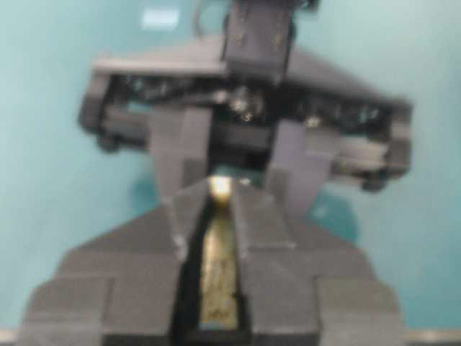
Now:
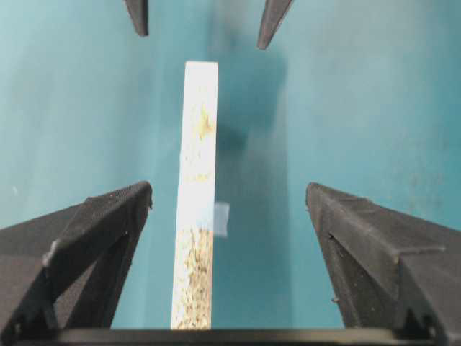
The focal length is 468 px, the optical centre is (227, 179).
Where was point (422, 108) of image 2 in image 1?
out of view
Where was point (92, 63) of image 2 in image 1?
[106, 172]
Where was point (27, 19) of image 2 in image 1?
[45, 122]
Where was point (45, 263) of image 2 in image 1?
on the gripper
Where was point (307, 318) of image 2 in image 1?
out of view
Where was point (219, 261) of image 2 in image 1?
out of view
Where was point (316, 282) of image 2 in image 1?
out of view
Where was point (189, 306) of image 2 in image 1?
out of view
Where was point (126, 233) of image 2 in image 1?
on the gripper
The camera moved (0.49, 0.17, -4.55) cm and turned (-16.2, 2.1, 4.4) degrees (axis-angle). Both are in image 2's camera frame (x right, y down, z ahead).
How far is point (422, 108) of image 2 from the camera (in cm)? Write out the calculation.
Same point in image 1: out of view, so can't triangulate
Depth ≈ 29.3 cm
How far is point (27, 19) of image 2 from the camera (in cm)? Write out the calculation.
Same point in image 1: (45, 122)
Lens distortion: small
With the camera's turn undone = (45, 122) rotated by (16.2, -2.1, -4.4) degrees = (1, -6)
Disparity in x = 1 - 27 = -26 px
Pixels from centre = 1 - 227 = -226 px
Depth = (focal length * move right - pixels from centre * move ahead) / disparity = (468 * 0.49 - (-226) * (-4.55)) / (-26) = (229.32 - 1028.3) / (-26) = -798.98 / (-26) = 30.7 cm
